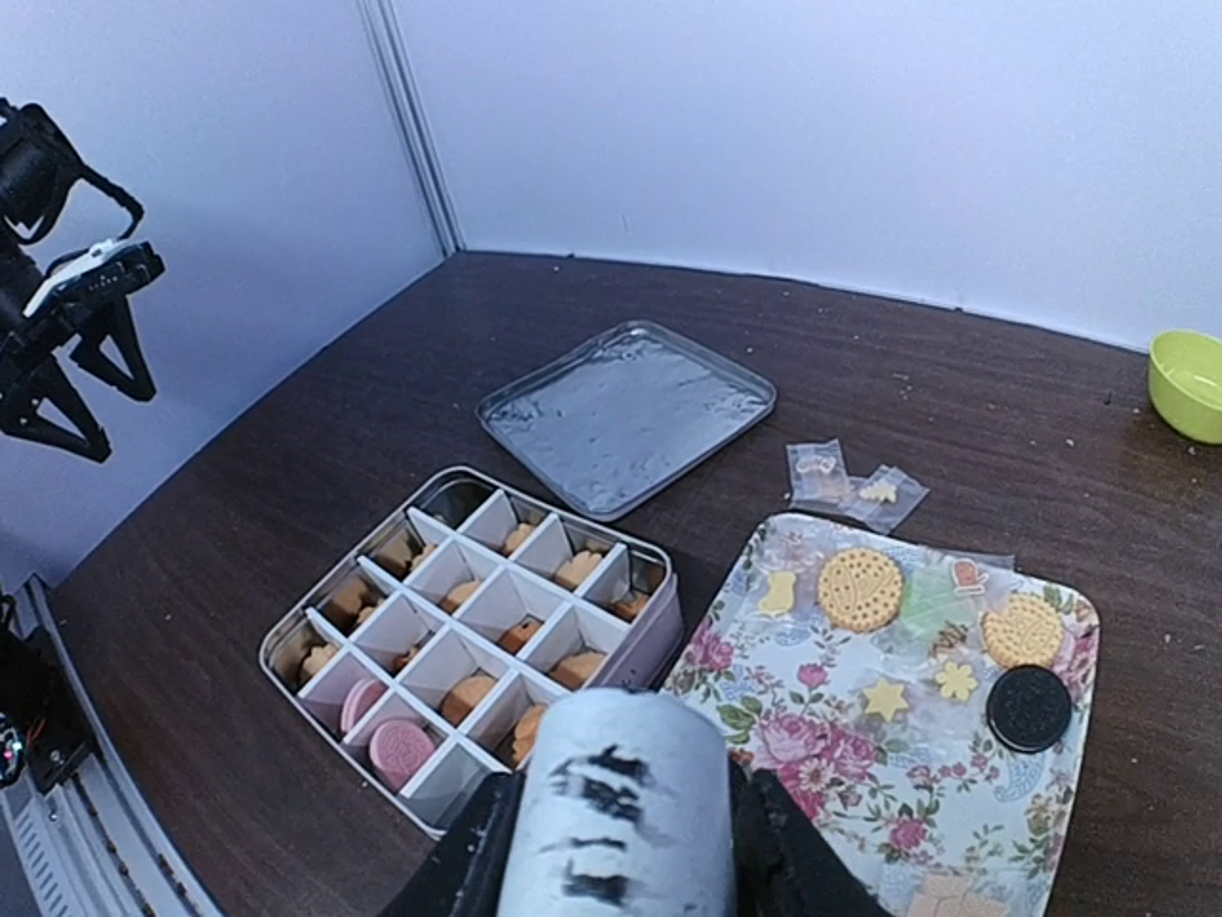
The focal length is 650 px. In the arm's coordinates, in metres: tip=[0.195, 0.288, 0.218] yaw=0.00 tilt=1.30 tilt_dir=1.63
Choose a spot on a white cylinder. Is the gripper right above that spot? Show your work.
White cylinder: at (621, 830)
Spot straight below the gripper: (631, 800)
Gap right in the picture ≈ 0.004 m
Gap up in the picture ≈ -0.012 m
Picture right, in the arm's axes = (cos(yaw), sin(yaw)) = (cos(0.00), sin(0.00)) = (1.000, 0.000)
Picture up, in the arm's axes = (-sin(yaw), cos(yaw)) = (0.000, 1.000)
Move = gap right * picture right + gap up * picture up = 0.004 * (1.000, 0.000) + (-0.012) * (0.000, 1.000) = (0.004, -0.012) m
New position = tip + move = (0.195, 0.288) + (0.004, -0.012) = (0.199, 0.276) m
Length of the move = sqrt(0.004^2 + (-0.012)^2) = 0.013 m
Lined up (within 0.02 m)? 0.013 < 0.02, so yes
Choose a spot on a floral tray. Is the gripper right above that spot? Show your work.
Floral tray: at (944, 820)
Spot straight below the gripper: (631, 800)
Gap right in the picture ≈ 0.106 m
Gap up in the picture ≈ 0.041 m (as if seen from straight overhead; perspective puts the point's pixel below the landing spot)
Picture right, in the arm's axes = (cos(yaw), sin(yaw)) = (cos(0.00), sin(0.00)) = (1.000, 0.000)
Picture up, in the arm's axes = (-sin(yaw), cos(yaw)) = (0.000, 1.000)
Move = gap right * picture right + gap up * picture up = 0.106 * (1.000, 0.000) + 0.041 * (0.000, 1.000) = (0.106, 0.041) m
New position = tip + move = (0.195, 0.288) + (0.106, 0.041) = (0.301, 0.329) m
Length of the move = sqrt(0.106^2 + 0.041^2) = 0.114 m
Lined up (within 0.02 m)? 0.114 >= 0.02, so no
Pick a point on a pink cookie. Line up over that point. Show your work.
Pink cookie: at (363, 696)
Spot straight below the gripper: (631, 800)
Gap right in the picture ≈ -0.172 m
Gap up in the picture ≈ 0.117 m
Picture right, in the arm's axes = (cos(yaw), sin(yaw)) = (cos(0.00), sin(0.00)) = (1.000, 0.000)
Picture up, in the arm's axes = (-sin(yaw), cos(yaw)) = (0.000, 1.000)
Move = gap right * picture right + gap up * picture up = -0.172 * (1.000, 0.000) + 0.117 * (0.000, 1.000) = (-0.172, 0.117) m
New position = tip + move = (0.195, 0.288) + (-0.172, 0.117) = (0.023, 0.405) m
Length of the move = sqrt((-0.172)^2 + 0.117^2) = 0.208 m
Already lined up (within 0.02 m)? 0.208 >= 0.02, so no
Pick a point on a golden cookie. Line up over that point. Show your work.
Golden cookie: at (860, 581)
Spot straight below the gripper: (631, 800)
Gap right in the picture ≈ 0.092 m
Gap up in the picture ≈ 0.178 m
Picture right, in the arm's axes = (cos(yaw), sin(yaw)) = (cos(0.00), sin(0.00)) = (1.000, 0.000)
Picture up, in the arm's axes = (-sin(yaw), cos(yaw)) = (0.000, 1.000)
Move = gap right * picture right + gap up * picture up = 0.092 * (1.000, 0.000) + 0.178 * (0.000, 1.000) = (0.092, 0.178) m
New position = tip + move = (0.195, 0.288) + (0.092, 0.178) = (0.287, 0.466) m
Length of the move = sqrt(0.092^2 + 0.178^2) = 0.200 m
Already lined up (within 0.02 m)? 0.200 >= 0.02, so no
